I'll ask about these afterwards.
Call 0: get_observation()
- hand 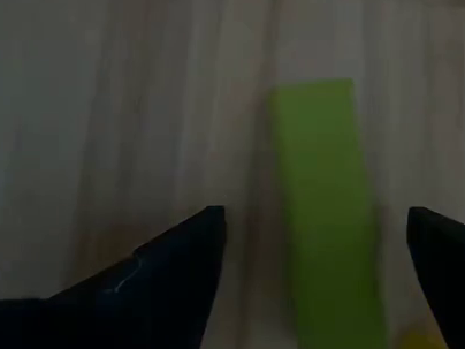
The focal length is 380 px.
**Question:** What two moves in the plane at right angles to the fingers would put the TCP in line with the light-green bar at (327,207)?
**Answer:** 0.2 centimetres right, then 0.7 centimetres up

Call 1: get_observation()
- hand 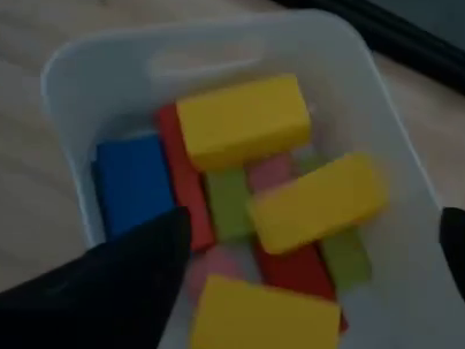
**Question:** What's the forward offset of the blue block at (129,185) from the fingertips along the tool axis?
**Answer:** Approximately 6.7 centimetres

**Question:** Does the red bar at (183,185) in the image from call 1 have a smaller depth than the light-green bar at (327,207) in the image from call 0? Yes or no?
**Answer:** No

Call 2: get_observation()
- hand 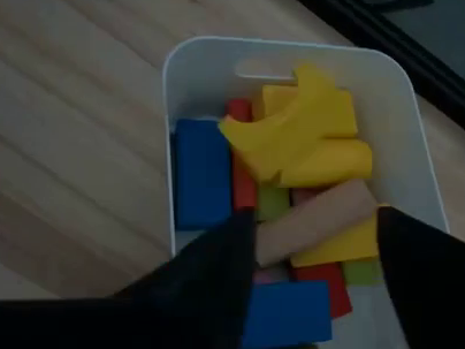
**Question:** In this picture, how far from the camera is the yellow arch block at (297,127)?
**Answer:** Approximately 22.2 centimetres

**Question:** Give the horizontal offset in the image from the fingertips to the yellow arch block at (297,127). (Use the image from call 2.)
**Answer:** 0.2 centimetres left

